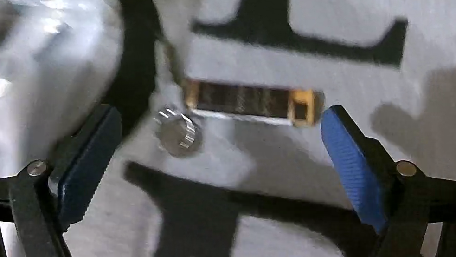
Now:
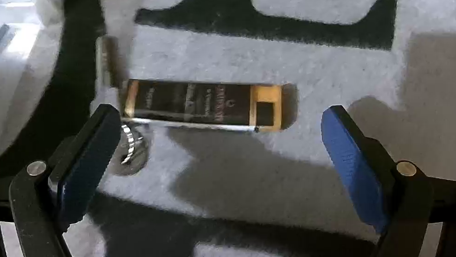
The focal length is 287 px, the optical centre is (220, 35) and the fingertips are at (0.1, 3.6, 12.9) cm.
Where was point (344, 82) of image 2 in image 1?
[361, 93]
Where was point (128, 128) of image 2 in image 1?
[187, 117]
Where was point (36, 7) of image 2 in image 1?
[96, 10]
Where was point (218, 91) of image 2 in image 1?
[263, 91]
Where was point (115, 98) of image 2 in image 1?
[176, 93]
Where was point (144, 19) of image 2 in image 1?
[198, 29]
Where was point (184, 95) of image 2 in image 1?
[236, 94]
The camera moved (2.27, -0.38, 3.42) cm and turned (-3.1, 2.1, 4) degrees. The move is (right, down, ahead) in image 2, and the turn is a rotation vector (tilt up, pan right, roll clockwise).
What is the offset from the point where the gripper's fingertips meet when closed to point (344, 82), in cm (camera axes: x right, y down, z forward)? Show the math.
Same point in image 1: (361, 93)
Lens distortion: too large to triangulate
Depth by eye ≈ 14.4 cm
Right of the camera ≈ 6.8 cm
Down from the camera ≈ 2.6 cm
Offset = (right, down, depth) − fingertips = (6.8, 2.6, 14.4) − (0.1, 3.6, 12.9) = (6.7, -1.0, 1.5) cm
Is that point where the fingertips would close? no
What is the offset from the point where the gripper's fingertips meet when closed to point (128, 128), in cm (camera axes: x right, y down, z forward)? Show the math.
Same point in image 1: (187, 117)
Lens distortion: too large to triangulate
Depth by eye ≈ 13.3 cm
Right of the camera ≈ -4.6 cm
Down from the camera ≈ 4.7 cm
Offset = (right, down, depth) − fingertips = (-4.6, 4.7, 13.3) − (0.1, 3.6, 12.9) = (-4.7, 1.1, 0.4) cm
Is that point where the fingertips would close? maybe
